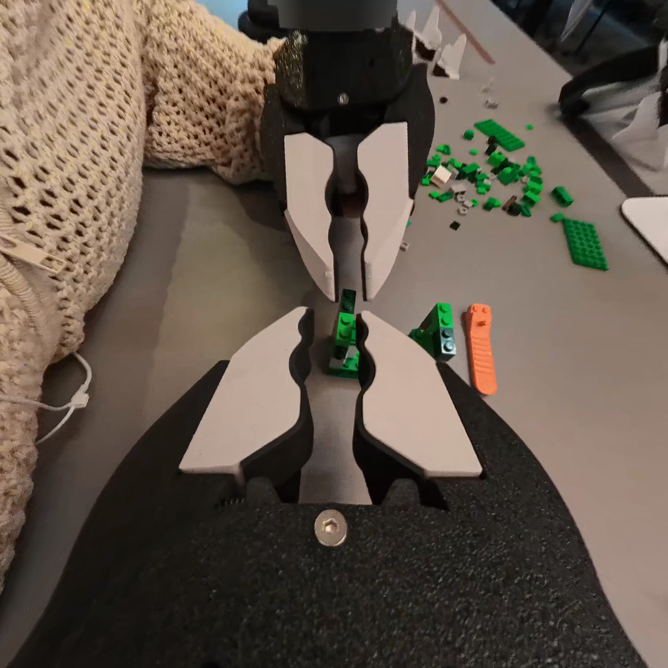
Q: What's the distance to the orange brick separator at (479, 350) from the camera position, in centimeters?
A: 21.1 centimeters.
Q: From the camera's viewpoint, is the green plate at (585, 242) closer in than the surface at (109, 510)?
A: No.
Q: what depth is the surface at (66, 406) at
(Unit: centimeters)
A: 15.9 centimeters.
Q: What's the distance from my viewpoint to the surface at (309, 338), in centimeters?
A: 12.6 centimeters.
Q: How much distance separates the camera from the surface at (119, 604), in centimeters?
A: 4.1 centimeters.
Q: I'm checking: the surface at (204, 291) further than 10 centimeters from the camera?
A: Yes.
